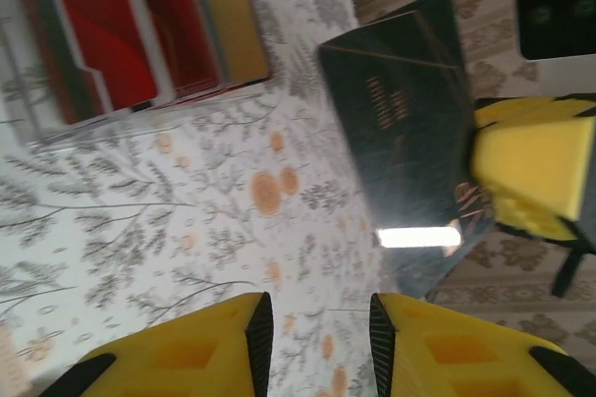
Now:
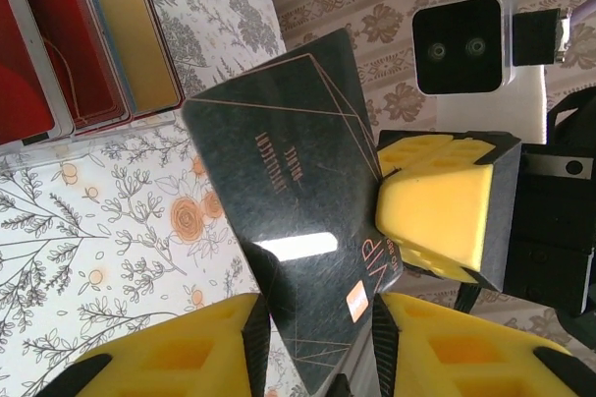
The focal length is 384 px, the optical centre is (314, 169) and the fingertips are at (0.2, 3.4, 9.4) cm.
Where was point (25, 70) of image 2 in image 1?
[133, 40]
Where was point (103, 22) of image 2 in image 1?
out of view
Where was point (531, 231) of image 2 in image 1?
out of view
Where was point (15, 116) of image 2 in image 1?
[124, 84]
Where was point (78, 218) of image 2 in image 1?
[171, 186]
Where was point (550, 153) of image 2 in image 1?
out of view
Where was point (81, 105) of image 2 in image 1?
[181, 75]
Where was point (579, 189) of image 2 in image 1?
out of view
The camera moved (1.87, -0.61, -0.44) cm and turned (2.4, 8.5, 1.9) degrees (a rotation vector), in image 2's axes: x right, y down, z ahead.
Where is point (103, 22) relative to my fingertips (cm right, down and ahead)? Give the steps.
In image 1: out of view, so can't triangulate
Depth ≈ 21.5 cm
Right of the camera ≈ -12.0 cm
Down from the camera ≈ -8.4 cm
Offset = (right, down, depth) − fingertips = (-12.0, -8.4, 21.5) − (0.2, 3.4, 9.4) = (-12.2, -11.8, 12.1) cm
Would the fingertips close on that exact spot? no
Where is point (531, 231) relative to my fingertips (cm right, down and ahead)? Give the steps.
In image 1: out of view, so can't triangulate
Depth ≈ 16.1 cm
Right of the camera = (x − centre x) × depth ÷ focal length = (531 − 314) × 16.1 ÷ 384 = 9.1 cm
Down from the camera = (y − centre y) × depth ÷ focal length = (231 − 169) × 16.1 ÷ 384 = 2.6 cm
Offset = (right, down, depth) − fingertips = (9.1, 2.6, 16.1) − (0.2, 3.4, 9.4) = (8.9, -0.8, 6.7) cm
Would the fingertips close on that exact spot? no
